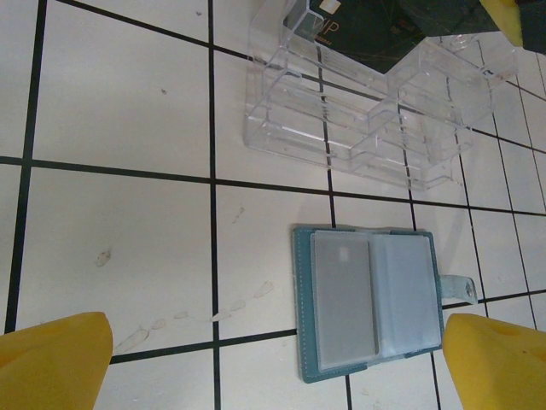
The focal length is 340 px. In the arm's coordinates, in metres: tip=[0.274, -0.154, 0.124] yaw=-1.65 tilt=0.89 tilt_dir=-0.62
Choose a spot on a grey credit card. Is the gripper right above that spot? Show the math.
Grey credit card: at (343, 295)
Spot straight below the gripper: (164, 313)
Error right in the picture ≈ 0.125 m
Error up in the picture ≈ 0.011 m
Picture right, in the arm's axes = (cos(yaw), sin(yaw)) = (cos(-1.65), sin(-1.65)) = (-0.079, -0.997)
Picture up, in the arm's axes = (-sin(yaw), cos(yaw)) = (0.997, -0.079)
Move = error right × picture right + error up × picture up = 0.125 × (-0.079, -0.997) + 0.011 × (0.997, -0.079) = (0.001, -0.125) m
Goal = tip + move = (0.274, -0.154) + (0.001, -0.125) = (0.275, -0.279) m
Length of the move = √(0.001² + (-0.125)²) = 0.125 m
Lined up (within 0.02 m)? 0.125 ≥ 0.02, so no
